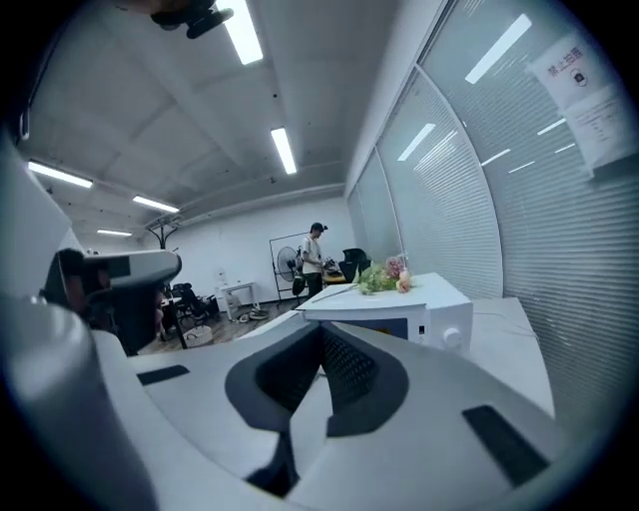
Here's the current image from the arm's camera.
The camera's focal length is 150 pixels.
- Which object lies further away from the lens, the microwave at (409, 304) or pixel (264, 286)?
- Pixel (264, 286)
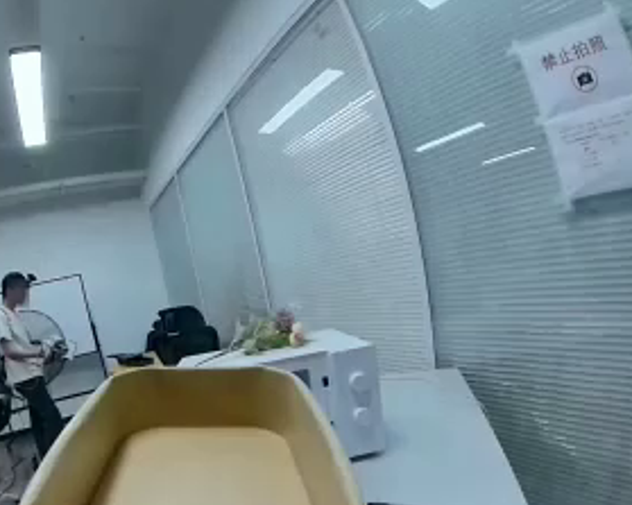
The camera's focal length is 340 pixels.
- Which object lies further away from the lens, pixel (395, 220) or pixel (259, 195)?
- Pixel (259, 195)
